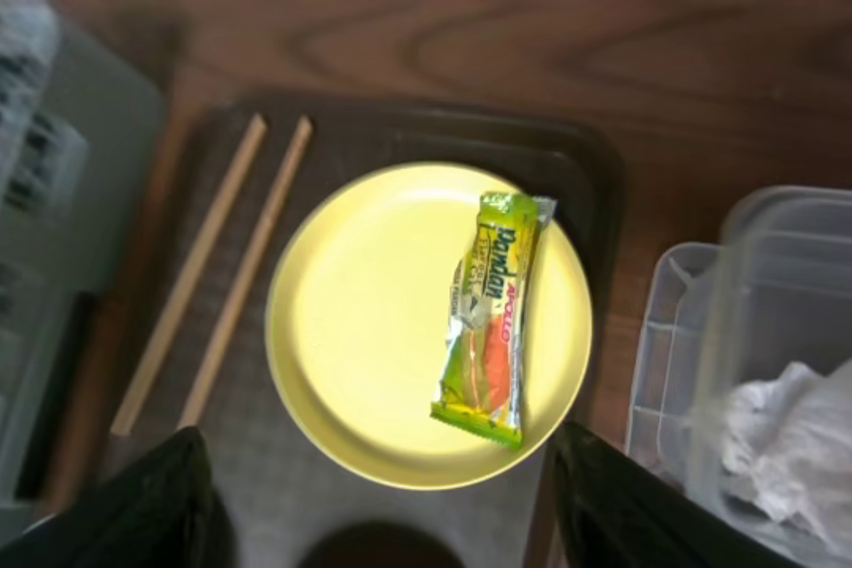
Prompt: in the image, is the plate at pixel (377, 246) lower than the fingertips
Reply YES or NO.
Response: NO

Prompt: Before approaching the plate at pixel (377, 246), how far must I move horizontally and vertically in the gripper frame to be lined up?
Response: 0.1in right, then 1.6in down

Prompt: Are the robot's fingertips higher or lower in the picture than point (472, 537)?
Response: higher

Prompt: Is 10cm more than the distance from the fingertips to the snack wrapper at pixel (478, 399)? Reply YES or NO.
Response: NO

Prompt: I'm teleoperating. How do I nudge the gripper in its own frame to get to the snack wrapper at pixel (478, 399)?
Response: 2.2in right, then 3.9in down, then 6.0in forward

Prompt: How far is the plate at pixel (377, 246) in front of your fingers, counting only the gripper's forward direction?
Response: approximately 9.0in

